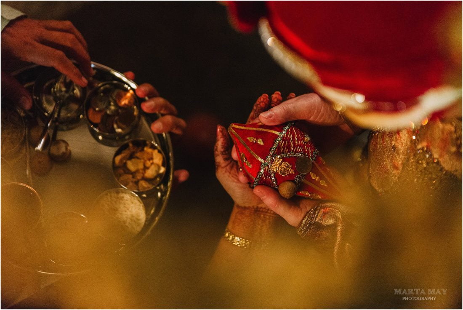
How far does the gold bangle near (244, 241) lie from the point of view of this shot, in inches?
20 in.
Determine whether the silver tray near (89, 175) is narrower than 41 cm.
Yes.
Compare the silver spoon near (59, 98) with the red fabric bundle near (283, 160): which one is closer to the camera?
The red fabric bundle.
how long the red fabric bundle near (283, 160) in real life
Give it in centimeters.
15 cm.
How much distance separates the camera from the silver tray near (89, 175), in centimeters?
45 cm.
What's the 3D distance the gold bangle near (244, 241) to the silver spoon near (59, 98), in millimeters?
337 mm.
